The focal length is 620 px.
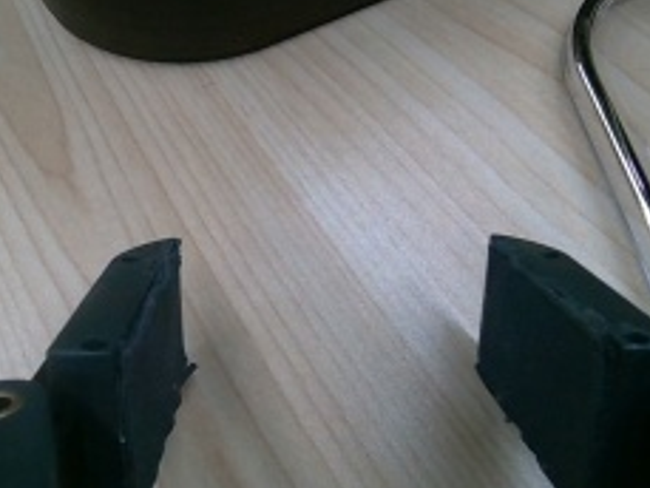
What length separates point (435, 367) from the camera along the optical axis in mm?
109

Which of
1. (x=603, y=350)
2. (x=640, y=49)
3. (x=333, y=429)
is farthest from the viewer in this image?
(x=640, y=49)

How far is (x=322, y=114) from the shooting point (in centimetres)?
13.7

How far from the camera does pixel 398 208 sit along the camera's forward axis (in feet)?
0.411

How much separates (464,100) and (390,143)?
22mm

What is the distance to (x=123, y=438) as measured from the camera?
0.204 feet

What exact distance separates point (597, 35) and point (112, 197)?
0.398ft

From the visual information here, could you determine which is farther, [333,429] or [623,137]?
[623,137]

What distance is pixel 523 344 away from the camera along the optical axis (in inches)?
3.21

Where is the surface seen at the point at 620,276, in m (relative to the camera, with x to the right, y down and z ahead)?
(0.055, 0.006, 0.120)

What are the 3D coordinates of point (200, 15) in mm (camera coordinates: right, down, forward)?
(-27, -50, 132)

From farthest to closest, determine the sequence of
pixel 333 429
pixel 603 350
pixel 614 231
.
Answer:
pixel 614 231, pixel 333 429, pixel 603 350

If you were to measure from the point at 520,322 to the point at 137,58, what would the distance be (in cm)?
10.6

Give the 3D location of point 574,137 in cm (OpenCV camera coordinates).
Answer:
(5.4, -2.3, 13.7)

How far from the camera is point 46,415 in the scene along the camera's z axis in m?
0.057

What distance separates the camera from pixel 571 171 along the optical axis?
13.2cm

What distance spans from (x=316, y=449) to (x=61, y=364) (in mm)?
52

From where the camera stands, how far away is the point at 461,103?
0.141 m

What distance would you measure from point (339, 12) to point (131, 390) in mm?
115

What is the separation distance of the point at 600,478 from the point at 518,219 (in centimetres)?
6.5

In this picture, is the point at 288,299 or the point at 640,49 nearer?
the point at 288,299

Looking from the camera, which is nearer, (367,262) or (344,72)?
(367,262)

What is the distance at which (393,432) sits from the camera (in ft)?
0.336
